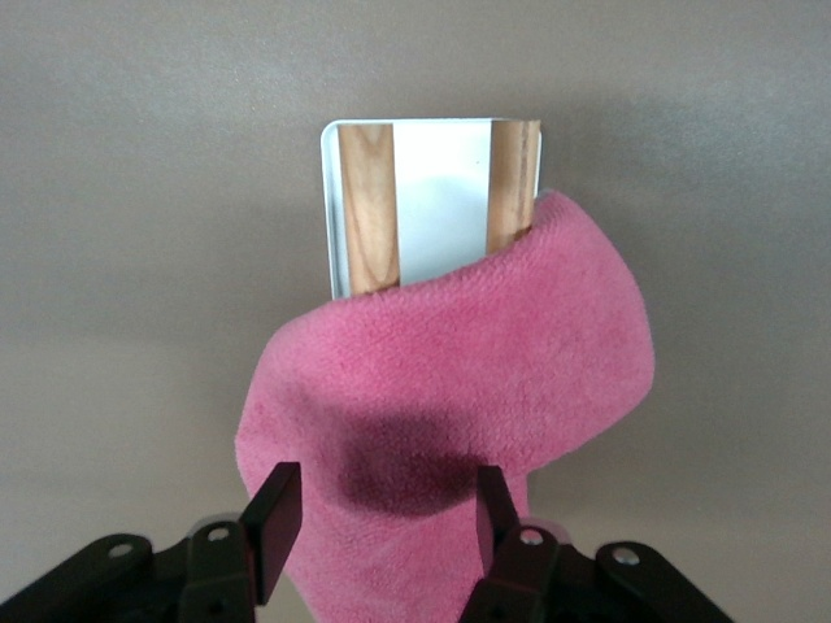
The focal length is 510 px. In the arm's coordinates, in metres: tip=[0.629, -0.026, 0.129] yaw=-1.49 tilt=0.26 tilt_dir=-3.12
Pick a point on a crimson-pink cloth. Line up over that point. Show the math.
Crimson-pink cloth: at (500, 362)
Spot straight below the gripper: (388, 507)
Offset right in the image ≈ 0.036 m
Offset up in the image ≈ 0.048 m
Image right, in the arm's axes = (cos(yaw), sin(yaw)) = (cos(-1.49), sin(-1.49)) = (0.081, -0.997)
Image up, in the arm's axes = (-sin(yaw), cos(yaw)) = (0.997, 0.081)
Move = offset right · image right + offset up · image up = 0.036 · (0.081, -0.997) + 0.048 · (0.997, 0.081) = (0.051, -0.032) m
New position = tip + move = (0.629, -0.026) + (0.051, -0.032) = (0.680, -0.058) m
Length of the move = √(0.051² + (-0.032)²) = 0.060 m
Lined up before moving (within 0.02 m)? 0.060 ≥ 0.02, so no
